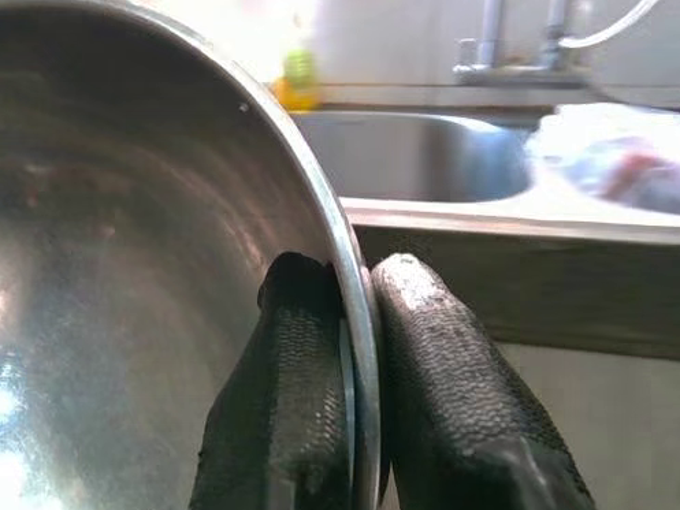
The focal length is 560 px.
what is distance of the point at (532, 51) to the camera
85.6 cm.
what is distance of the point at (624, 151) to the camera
55.1 cm.
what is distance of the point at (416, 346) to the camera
7.1 cm.
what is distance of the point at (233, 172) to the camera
11.4 cm.
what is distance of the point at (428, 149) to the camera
86.0 cm.
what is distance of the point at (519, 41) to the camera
85.3 cm.
